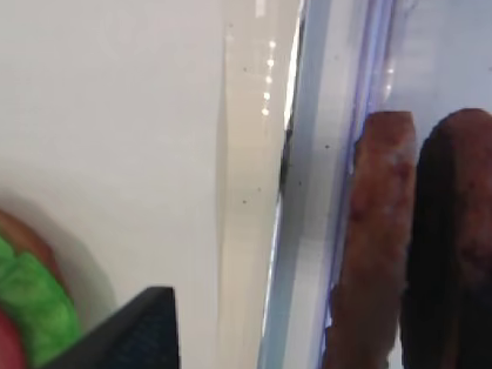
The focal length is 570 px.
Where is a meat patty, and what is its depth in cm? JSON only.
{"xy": [366, 295], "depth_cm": 12.8}
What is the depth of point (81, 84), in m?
0.205
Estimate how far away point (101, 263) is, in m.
0.224
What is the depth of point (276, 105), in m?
0.207
